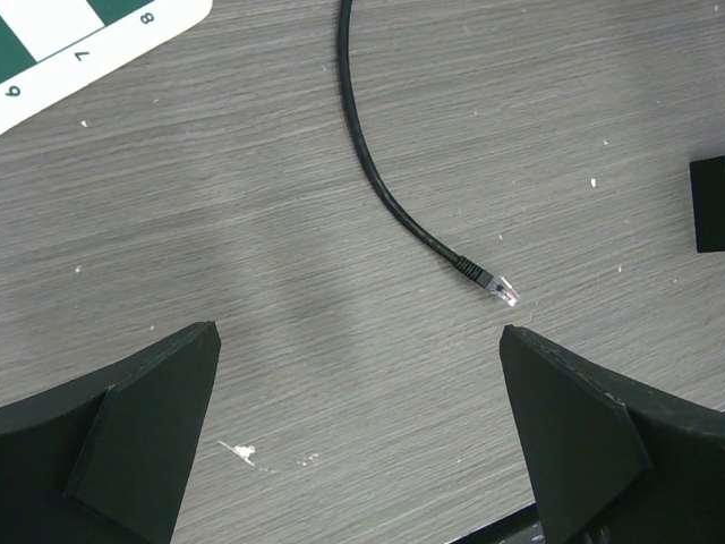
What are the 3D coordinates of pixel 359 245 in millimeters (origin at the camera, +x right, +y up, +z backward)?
(-1, 15, -283)

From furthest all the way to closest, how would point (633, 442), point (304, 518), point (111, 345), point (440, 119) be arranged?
1. point (440, 119)
2. point (304, 518)
3. point (111, 345)
4. point (633, 442)

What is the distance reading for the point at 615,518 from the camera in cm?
8.1

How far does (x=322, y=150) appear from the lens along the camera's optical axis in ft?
0.91

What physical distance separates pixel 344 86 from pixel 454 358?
17.3 cm

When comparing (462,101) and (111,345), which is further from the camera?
(462,101)

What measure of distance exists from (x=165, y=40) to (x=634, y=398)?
0.878 feet

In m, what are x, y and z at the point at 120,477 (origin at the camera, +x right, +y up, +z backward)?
(-0.045, -0.038, -0.090)

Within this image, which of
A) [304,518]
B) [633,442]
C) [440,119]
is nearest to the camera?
[633,442]

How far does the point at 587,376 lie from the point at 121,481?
92mm

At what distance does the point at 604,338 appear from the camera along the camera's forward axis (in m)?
0.33

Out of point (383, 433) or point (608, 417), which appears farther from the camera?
point (383, 433)

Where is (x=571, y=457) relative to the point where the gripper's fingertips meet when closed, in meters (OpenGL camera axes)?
(0.044, -0.019, 0.051)

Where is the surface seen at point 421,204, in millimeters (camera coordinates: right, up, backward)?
(36, 40, -293)

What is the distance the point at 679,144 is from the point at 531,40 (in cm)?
13.5

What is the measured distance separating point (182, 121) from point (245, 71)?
0.04m

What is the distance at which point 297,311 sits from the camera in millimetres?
273

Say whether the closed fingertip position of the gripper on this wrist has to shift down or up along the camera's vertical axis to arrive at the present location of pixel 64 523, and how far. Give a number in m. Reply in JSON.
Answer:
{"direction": "down", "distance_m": 0.019}

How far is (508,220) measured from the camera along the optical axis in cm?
30.9

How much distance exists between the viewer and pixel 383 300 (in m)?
0.29

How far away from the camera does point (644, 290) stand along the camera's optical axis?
33.8 centimetres

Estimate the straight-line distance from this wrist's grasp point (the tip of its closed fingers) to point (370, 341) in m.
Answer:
0.14

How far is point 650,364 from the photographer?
0.34 metres

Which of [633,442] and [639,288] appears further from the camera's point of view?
[639,288]

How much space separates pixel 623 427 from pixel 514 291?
0.777ft

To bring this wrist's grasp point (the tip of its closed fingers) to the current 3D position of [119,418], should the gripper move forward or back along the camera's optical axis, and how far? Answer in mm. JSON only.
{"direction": "back", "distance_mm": 60}

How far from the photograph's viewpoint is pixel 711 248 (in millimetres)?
341
